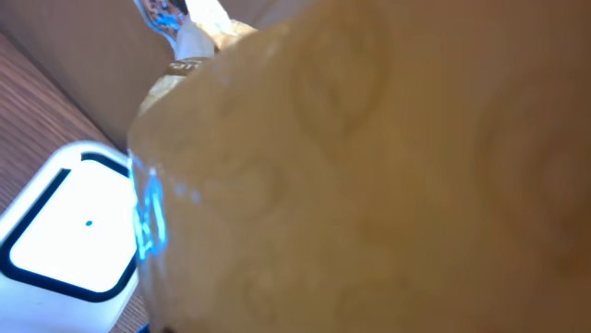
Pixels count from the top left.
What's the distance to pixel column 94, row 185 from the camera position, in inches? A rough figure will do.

about 8 in

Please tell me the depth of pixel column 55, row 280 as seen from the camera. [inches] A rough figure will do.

about 7 in

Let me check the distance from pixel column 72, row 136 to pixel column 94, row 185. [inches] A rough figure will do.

about 5 in

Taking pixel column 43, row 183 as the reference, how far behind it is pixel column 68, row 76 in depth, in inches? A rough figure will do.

about 4 in

